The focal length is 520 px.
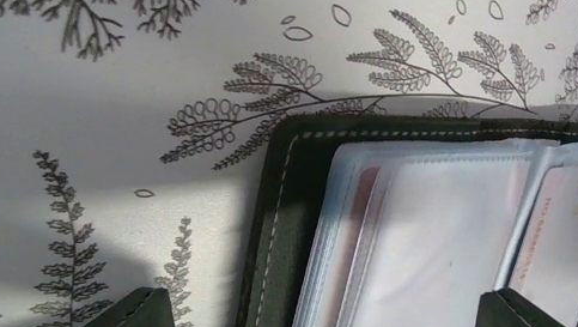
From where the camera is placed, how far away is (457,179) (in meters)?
0.118

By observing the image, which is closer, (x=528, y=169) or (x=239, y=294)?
(x=239, y=294)

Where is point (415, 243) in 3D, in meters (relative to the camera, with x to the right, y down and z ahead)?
(0.029, 0.018, 0.118)

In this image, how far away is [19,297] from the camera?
0.283 feet

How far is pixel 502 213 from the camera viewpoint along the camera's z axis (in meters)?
0.135

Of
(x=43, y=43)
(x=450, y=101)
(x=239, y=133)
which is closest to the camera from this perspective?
(x=43, y=43)

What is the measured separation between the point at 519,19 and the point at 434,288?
0.235 feet

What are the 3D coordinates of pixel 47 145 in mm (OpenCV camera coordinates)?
(-36, -3, 80)

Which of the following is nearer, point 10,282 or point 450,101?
point 10,282

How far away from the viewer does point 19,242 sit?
83mm

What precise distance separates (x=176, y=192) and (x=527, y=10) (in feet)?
0.325

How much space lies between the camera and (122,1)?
3.04 inches

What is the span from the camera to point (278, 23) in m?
0.092

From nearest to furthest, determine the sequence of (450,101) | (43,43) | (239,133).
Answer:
(43,43)
(239,133)
(450,101)

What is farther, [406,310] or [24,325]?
[406,310]

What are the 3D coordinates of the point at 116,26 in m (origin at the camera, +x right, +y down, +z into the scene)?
(-0.026, -0.021, 0.078)

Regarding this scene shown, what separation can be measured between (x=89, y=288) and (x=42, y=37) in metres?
0.043

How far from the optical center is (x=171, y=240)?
98 millimetres

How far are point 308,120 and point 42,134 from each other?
46 millimetres

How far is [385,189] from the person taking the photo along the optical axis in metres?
0.107

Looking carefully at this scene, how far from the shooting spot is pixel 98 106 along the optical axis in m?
0.081

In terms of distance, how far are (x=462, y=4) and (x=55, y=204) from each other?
0.305ft

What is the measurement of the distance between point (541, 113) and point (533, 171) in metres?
0.024
